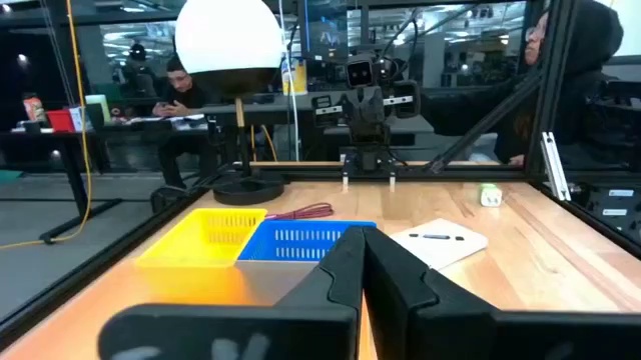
find the forward offset of the blue basket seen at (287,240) from the fingertips along the gripper's pointing direction
Round it.
=> 29 cm.
Before grasping the blue basket, what lateral and vertical alignment move is needed? Round it.
=> 6 cm to the left, 17 cm down.
